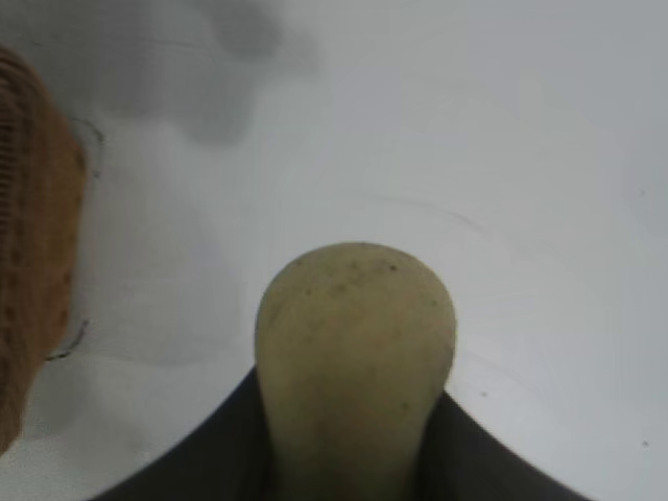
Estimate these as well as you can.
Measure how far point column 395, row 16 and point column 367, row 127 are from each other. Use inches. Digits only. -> 2.4
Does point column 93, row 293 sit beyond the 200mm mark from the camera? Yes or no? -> yes
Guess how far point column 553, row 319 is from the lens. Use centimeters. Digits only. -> 30.9
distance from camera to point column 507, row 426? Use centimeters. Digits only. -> 31.4
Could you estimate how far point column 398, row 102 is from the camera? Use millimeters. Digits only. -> 299
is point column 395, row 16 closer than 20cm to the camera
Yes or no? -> no
